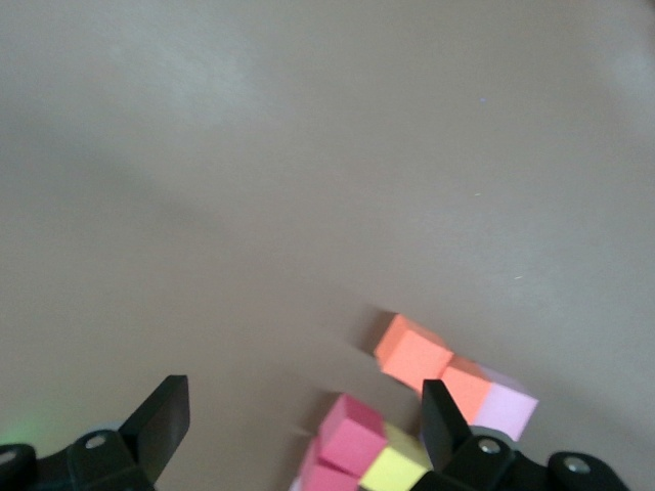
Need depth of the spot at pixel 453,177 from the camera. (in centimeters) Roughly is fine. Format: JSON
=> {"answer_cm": 49}
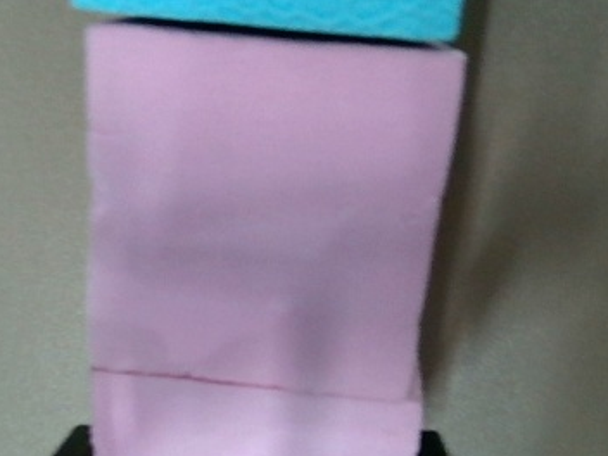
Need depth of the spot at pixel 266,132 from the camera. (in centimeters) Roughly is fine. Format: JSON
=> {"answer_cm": 11}
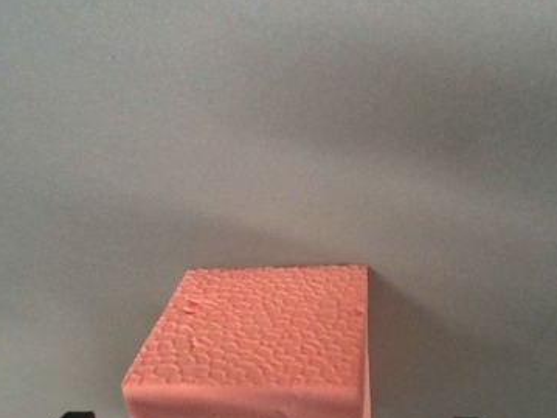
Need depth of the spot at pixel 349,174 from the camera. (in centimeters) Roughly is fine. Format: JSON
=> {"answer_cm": 18}
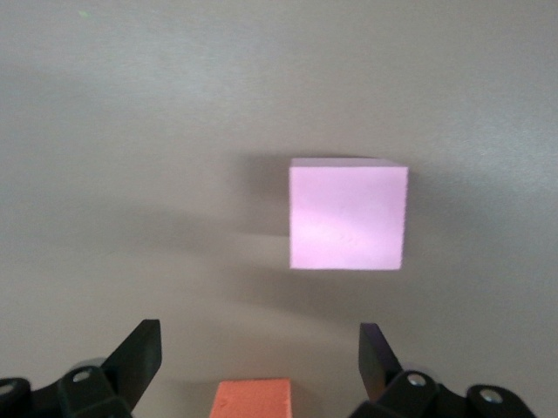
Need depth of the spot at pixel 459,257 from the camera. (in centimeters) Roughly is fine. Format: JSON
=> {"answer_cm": 25}
